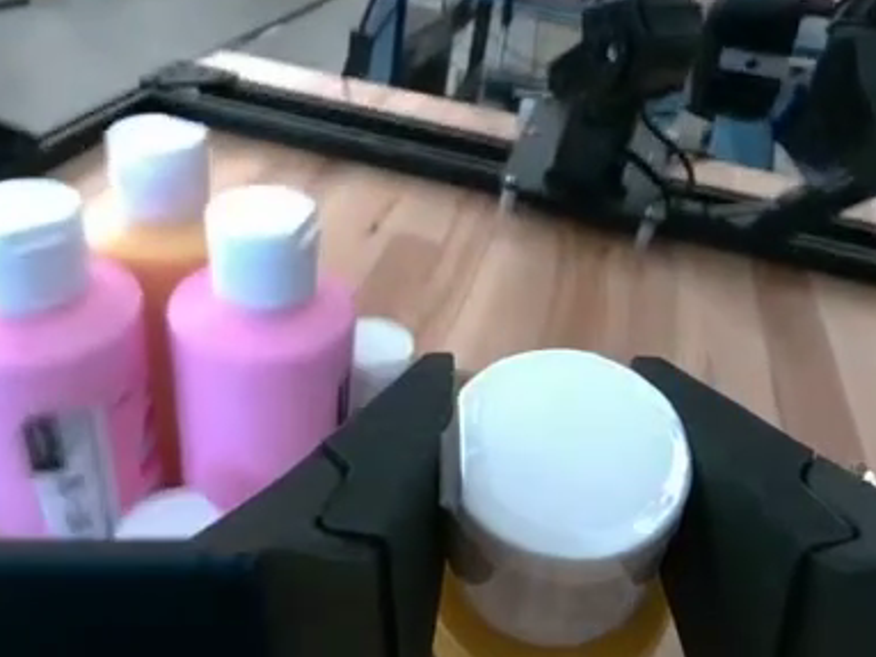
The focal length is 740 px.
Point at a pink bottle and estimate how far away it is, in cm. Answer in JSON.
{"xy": [35, 314], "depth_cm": 17.1}
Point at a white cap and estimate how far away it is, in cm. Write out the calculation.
Location: (14, 220)
Edge pixels: (10, 182), (26, 314)
Apparent size = √((26 − 10)² + (314 − 182)²) = 133 px
Actual size ≈ 3.2 cm
Depth = focal length × actual size / apparent size = 740 × 3.2 / 133 = 17.8 cm
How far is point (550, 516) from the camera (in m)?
0.072
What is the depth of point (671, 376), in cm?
9.7
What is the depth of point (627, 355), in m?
0.431
